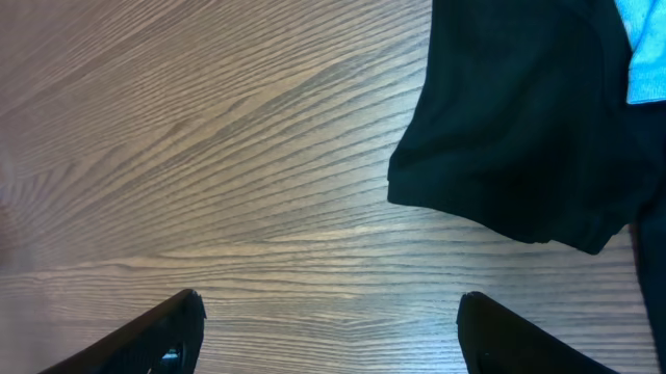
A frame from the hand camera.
Where is the black cloth at (528, 155) left-right relative to the gripper fingers, and how far? Roughly is fine.
Right: 114mm
In the picture from the camera on the wrist, what's the up/down difference between the black cloth at (528, 155) and the gripper's direction line? Roughly is fine.
Up: 7mm
